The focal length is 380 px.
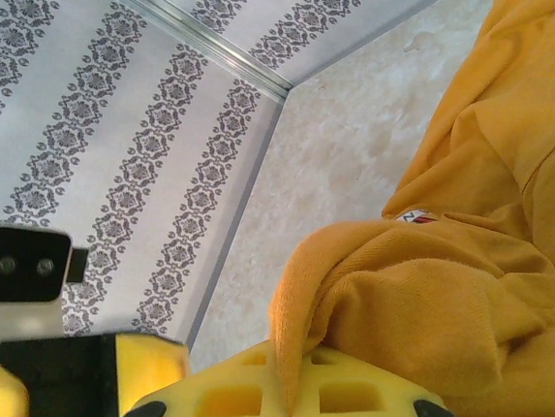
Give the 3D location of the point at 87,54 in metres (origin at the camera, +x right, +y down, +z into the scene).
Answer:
(-0.346, -0.280, 0.700)

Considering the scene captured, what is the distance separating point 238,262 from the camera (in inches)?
26.58

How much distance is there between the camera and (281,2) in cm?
64.3

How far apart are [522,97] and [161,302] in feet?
2.220

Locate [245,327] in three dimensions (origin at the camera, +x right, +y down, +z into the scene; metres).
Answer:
(-0.047, 0.175, 0.558)

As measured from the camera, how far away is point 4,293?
0.652 feet

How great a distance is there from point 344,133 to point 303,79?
0.948 ft

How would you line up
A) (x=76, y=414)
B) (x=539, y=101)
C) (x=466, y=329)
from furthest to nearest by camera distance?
(x=539, y=101) → (x=76, y=414) → (x=466, y=329)

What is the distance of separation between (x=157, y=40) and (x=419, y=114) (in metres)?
0.570

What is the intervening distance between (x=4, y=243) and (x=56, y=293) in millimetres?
39

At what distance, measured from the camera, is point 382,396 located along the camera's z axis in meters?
0.065

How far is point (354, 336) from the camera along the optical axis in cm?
9.7

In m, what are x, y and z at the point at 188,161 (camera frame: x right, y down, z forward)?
(-0.182, -0.096, 0.785)

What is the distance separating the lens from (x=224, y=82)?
826 millimetres

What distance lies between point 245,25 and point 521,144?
0.600 meters

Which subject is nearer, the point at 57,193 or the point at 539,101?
the point at 539,101

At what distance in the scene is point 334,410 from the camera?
0.233ft

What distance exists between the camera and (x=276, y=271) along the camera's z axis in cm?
54.6

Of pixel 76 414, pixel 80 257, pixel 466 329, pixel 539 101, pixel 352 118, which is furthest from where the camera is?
pixel 352 118

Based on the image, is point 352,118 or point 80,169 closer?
point 352,118

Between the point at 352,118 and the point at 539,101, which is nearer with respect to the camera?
the point at 539,101

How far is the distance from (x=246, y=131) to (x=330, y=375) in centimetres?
80.5

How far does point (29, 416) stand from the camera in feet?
0.613
